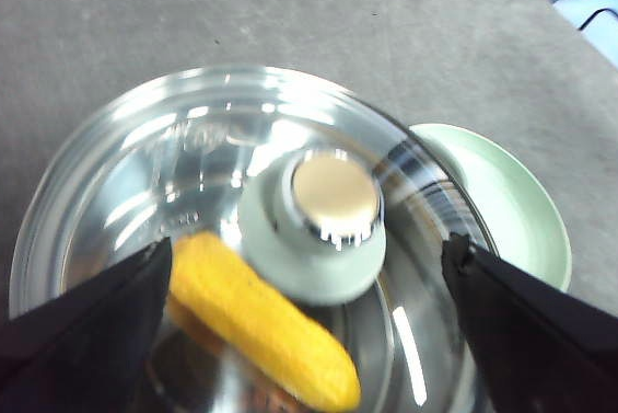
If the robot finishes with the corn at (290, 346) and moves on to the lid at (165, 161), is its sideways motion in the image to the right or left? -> left
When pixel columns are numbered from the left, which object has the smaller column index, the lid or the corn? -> the lid
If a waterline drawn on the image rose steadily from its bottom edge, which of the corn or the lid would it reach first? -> the corn
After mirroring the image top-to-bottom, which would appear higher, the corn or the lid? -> the corn
